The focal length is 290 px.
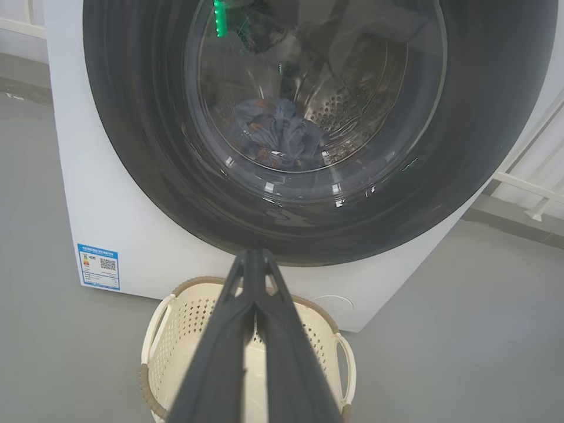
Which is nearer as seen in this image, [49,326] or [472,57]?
[472,57]

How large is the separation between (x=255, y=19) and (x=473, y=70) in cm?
23.3

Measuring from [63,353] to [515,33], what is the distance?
698 mm

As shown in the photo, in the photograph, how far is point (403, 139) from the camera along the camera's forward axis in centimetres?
36.5

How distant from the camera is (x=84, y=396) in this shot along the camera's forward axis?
0.391 m

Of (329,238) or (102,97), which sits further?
(329,238)

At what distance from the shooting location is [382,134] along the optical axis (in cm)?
39.0

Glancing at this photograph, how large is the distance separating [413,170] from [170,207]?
30.7 cm

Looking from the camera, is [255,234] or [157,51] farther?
[255,234]

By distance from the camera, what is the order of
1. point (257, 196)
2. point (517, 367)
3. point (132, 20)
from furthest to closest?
point (517, 367) > point (257, 196) > point (132, 20)

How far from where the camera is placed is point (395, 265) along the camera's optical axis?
0.498 metres

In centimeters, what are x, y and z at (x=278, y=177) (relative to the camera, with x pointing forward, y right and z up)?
(42.8, -0.5, 5.0)

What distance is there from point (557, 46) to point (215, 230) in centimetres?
44.1

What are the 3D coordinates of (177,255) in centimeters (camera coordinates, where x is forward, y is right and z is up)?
(46.1, -17.1, -7.2)

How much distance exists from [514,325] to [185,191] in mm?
964

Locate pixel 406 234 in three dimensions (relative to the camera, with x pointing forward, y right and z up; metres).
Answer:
(0.393, 0.165, -0.031)

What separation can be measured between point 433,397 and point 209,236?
0.546 meters

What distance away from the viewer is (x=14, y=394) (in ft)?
1.186

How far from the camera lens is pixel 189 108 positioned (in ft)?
1.072

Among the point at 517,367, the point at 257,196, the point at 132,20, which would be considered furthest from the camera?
the point at 517,367

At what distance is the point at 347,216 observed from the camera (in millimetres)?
391

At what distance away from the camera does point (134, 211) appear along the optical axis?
40.3 cm

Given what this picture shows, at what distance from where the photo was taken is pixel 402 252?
478 mm
